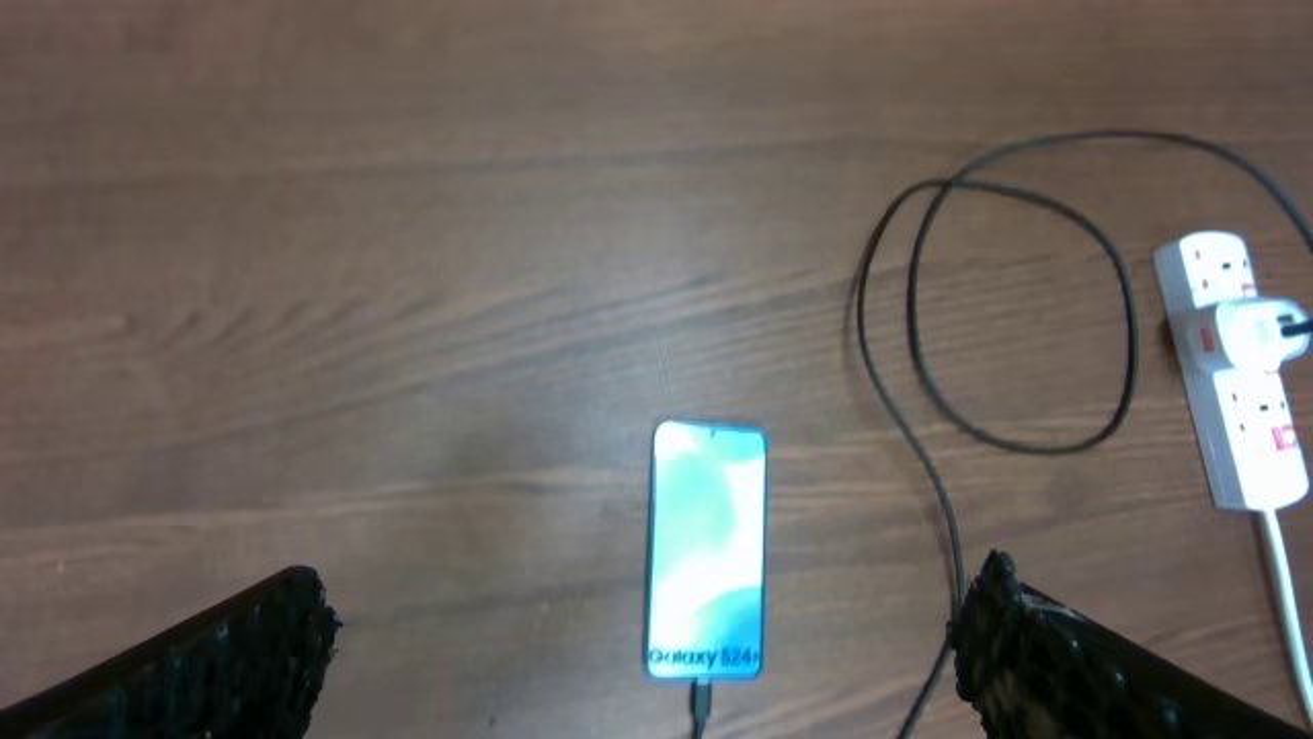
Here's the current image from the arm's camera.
Give the depth of the phone seen at (704, 645) relative to the camera. Use centimetres. Leave out the unit.
41.9
Set the gripper width for the phone seen at (704, 645): how wide is it (centimetres)? Leave out the unit.
7.5
Report the longest visible dimension of the phone seen at (704, 645). Use centimetres. Leave out the unit.
15.9
